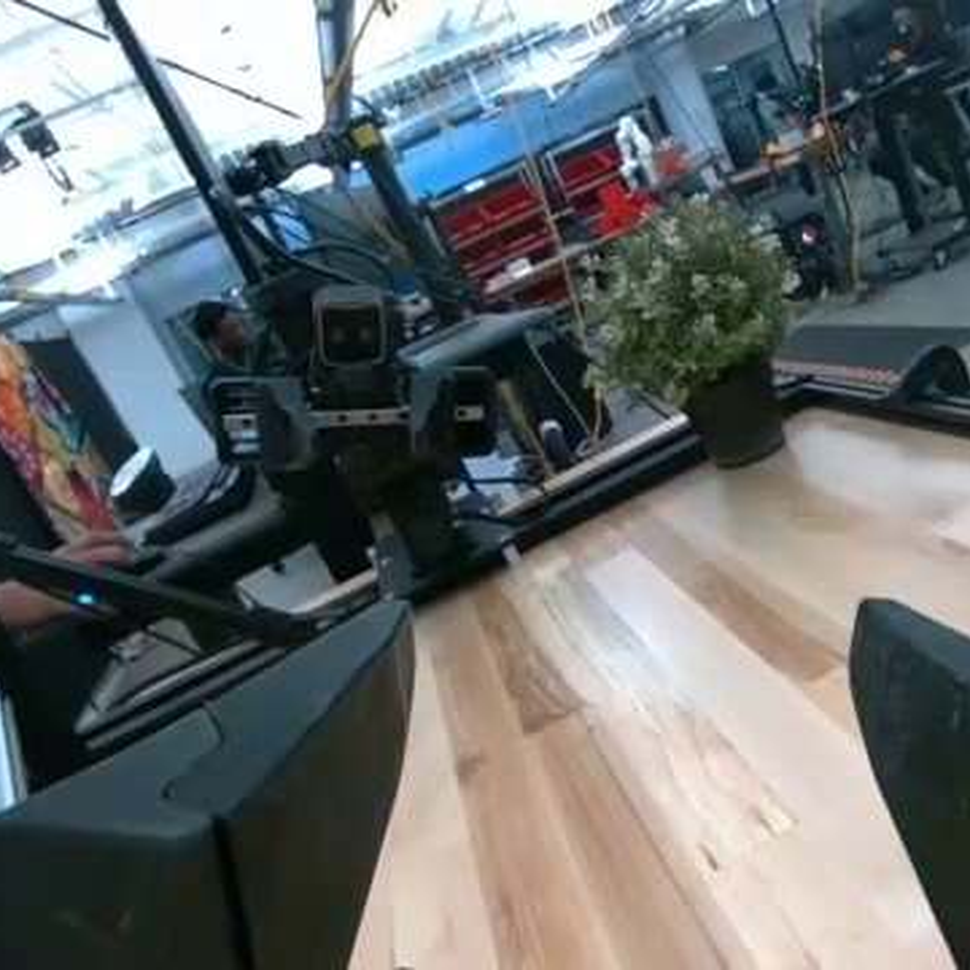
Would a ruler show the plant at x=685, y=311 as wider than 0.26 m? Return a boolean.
False
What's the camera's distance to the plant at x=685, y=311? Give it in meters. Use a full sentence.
From where the picture was taken, the plant at x=685, y=311 is about 0.684 m away.
